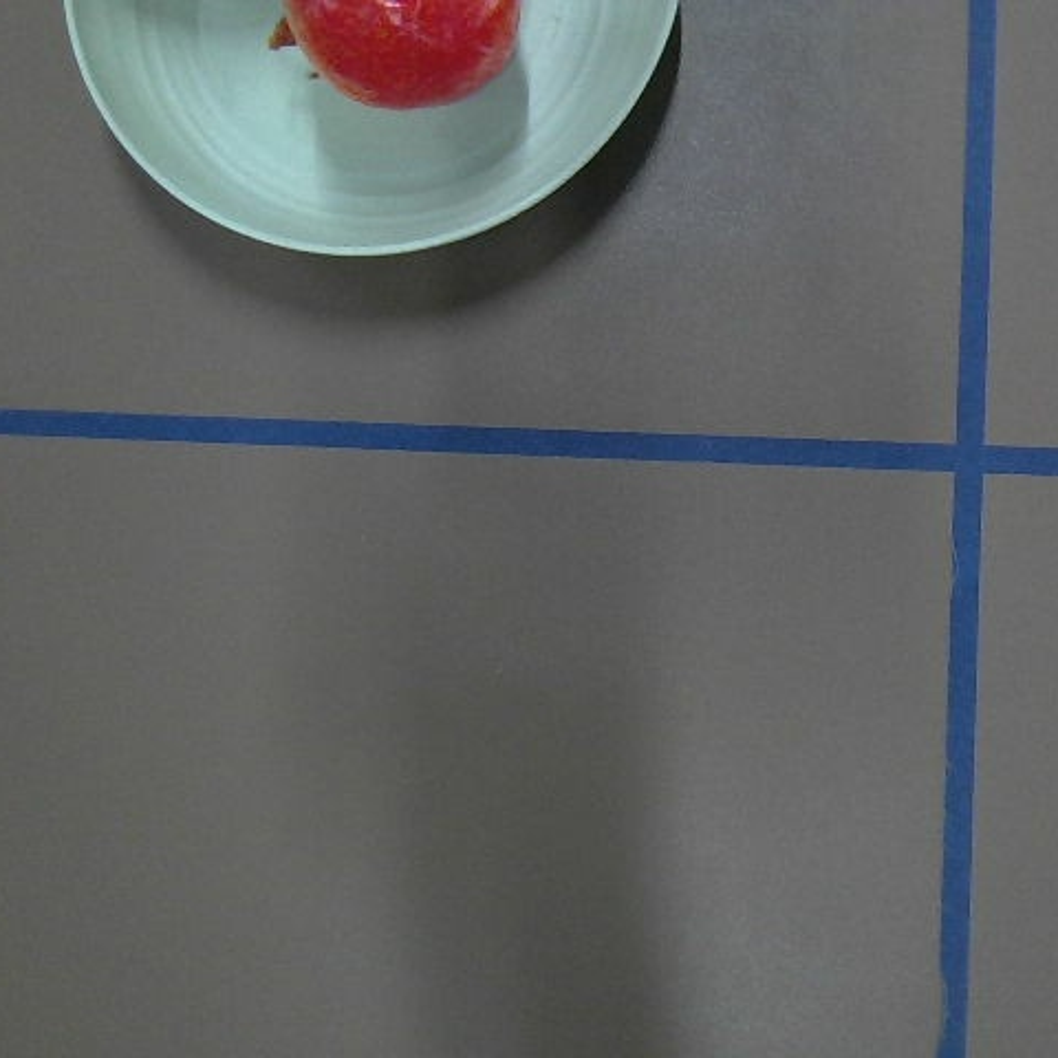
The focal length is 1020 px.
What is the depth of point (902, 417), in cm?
37.4
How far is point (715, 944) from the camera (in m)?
0.369
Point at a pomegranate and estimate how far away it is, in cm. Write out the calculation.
Position in the image: (391, 54)
Endpoints: (305, 54), (512, 54)
Apparent span = 512 - 305 = 207 px
True span: about 6.9 cm
Distance from the camera = focal length * true span / apparent span = 1020 * 6.9 / 207 = 34.0 cm
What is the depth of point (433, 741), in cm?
38.0
